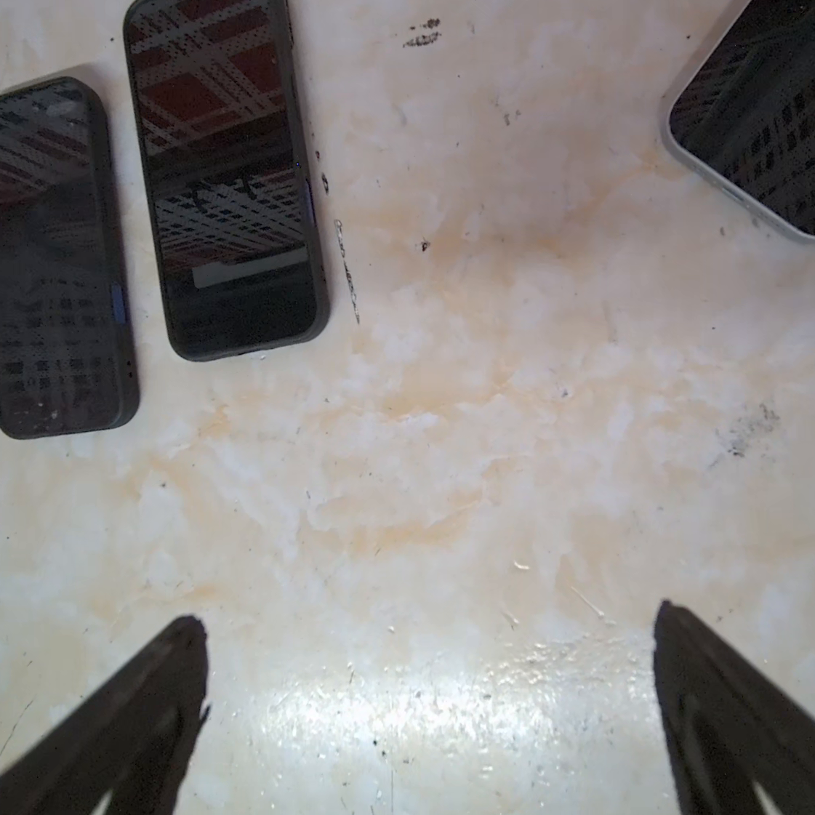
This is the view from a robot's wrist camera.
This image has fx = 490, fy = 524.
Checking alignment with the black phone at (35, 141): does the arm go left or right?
left
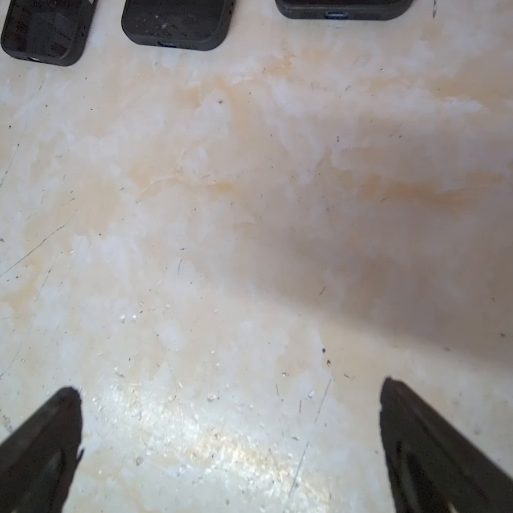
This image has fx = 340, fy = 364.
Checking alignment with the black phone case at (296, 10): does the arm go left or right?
right
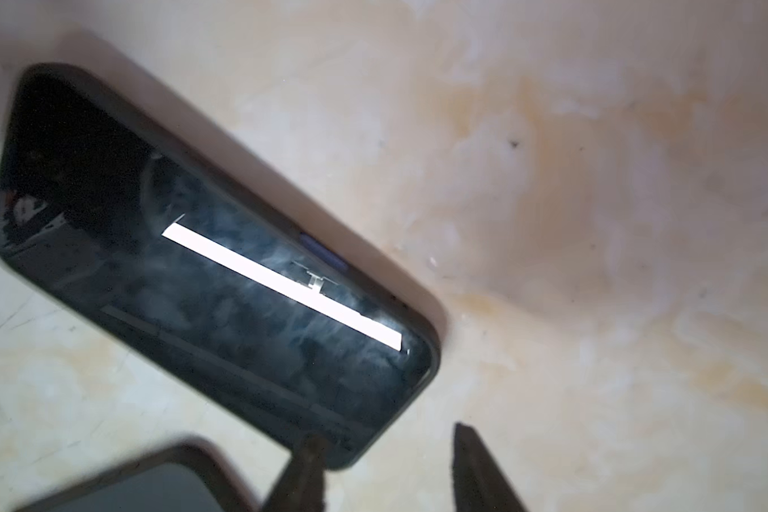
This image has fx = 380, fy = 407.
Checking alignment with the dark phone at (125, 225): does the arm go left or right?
left
